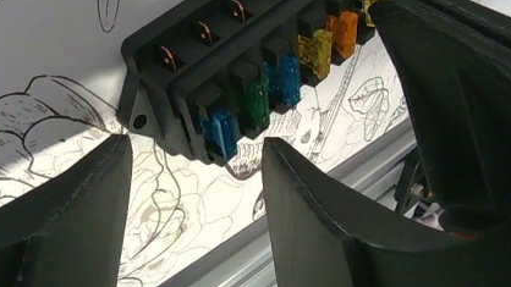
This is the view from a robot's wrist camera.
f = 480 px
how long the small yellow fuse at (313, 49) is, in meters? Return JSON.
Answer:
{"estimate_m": 0.017}
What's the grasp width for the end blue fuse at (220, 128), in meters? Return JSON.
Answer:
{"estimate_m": 0.010}
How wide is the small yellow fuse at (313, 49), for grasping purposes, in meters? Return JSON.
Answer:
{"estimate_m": 0.011}
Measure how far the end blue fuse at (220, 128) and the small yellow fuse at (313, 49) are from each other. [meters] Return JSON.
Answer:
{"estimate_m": 0.047}
